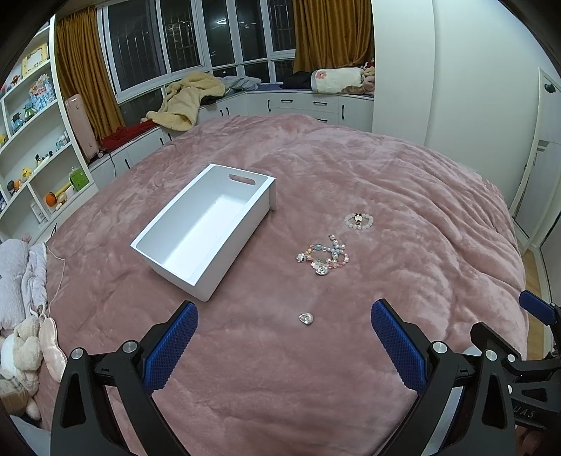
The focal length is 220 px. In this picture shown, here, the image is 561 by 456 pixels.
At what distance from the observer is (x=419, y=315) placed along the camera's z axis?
1.017ft

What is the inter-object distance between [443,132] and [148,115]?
2194mm

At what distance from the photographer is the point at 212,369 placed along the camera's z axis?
308 mm

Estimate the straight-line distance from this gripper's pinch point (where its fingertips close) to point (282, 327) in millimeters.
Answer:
250

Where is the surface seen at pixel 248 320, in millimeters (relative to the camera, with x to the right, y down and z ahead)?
(-62, 140, 366)

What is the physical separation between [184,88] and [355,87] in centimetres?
165.1

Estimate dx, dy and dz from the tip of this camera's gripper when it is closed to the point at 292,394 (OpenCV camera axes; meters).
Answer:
(0.015, 0.201, 0.141)

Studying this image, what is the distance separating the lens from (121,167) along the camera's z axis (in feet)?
4.041

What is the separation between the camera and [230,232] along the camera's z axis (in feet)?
1.215

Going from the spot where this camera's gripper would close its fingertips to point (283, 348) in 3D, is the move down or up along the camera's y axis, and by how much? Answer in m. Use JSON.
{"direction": "down", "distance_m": 0.141}

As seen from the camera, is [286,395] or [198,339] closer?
[286,395]

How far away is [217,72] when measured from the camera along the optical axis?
2076 millimetres

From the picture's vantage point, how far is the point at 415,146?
716mm

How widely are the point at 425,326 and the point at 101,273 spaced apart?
28.96 inches

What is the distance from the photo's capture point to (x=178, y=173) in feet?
2.505

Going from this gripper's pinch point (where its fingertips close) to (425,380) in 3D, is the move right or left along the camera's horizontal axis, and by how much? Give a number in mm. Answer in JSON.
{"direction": "right", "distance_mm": 53}

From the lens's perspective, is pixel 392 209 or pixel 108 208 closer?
pixel 392 209

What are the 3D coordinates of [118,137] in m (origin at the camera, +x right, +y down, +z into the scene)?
(-1.336, -0.847, 1.214)

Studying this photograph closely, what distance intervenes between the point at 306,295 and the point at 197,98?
2050 mm

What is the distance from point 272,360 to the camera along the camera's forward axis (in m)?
0.316

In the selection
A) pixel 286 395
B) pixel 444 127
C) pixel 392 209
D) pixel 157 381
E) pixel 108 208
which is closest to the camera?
pixel 157 381

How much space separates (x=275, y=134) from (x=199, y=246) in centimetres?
57.3

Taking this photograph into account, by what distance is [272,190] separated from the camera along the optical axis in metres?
0.486

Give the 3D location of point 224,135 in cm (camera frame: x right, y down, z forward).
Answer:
(-29.5, -53.7, 96.3)

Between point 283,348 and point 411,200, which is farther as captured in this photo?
point 411,200

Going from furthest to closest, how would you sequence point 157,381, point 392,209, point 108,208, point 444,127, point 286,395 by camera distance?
point 444,127 → point 108,208 → point 392,209 → point 286,395 → point 157,381

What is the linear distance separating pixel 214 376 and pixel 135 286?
27.5 centimetres
